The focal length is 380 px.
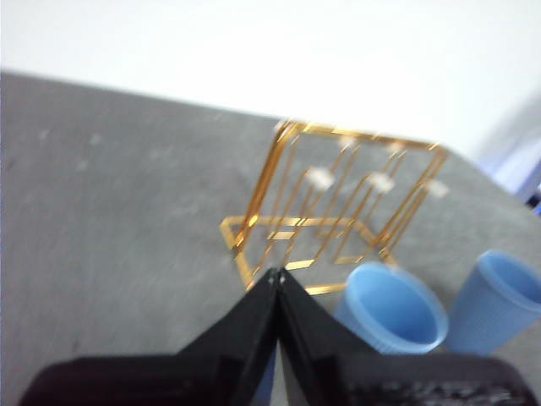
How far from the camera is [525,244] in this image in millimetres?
743

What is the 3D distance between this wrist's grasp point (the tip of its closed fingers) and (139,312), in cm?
25.5

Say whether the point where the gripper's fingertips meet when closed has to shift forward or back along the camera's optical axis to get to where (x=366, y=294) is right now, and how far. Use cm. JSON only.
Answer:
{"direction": "forward", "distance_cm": 22.3}

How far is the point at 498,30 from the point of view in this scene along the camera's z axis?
3.103 feet

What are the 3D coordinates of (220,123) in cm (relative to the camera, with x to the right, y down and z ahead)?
(-10.7, -15.0, 72.5)

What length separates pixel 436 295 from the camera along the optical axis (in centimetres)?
51.7

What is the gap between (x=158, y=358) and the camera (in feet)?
0.188

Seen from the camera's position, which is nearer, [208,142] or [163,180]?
[163,180]

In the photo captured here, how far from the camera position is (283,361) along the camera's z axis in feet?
0.363

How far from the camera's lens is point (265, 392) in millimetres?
107

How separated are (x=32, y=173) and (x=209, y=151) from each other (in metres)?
0.255

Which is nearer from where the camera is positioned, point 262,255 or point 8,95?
point 262,255

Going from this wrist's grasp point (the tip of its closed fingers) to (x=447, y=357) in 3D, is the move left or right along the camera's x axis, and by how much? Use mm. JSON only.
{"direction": "right", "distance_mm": 25}

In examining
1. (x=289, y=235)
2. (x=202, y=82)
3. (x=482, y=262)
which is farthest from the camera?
(x=202, y=82)

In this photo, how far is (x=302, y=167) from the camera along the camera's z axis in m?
0.694

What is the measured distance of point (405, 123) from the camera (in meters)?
1.030

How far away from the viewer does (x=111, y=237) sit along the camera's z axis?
15.94 inches

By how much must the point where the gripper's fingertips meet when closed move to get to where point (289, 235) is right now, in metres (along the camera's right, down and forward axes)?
(0.017, 0.016, 0.382)

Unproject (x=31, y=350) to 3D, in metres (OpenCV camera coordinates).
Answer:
(-0.183, 0.110, 0.288)

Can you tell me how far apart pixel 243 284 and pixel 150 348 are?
0.121m

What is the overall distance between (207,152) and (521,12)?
34.15 inches

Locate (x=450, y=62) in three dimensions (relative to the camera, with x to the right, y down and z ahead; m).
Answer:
(0.428, -0.350, 0.954)

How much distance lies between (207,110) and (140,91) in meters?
0.125

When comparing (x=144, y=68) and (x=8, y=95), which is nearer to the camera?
(x=8, y=95)

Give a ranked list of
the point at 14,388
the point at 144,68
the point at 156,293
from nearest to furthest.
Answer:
the point at 14,388
the point at 156,293
the point at 144,68

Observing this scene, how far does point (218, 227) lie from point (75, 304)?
0.611 feet

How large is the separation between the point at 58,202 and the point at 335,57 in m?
0.626
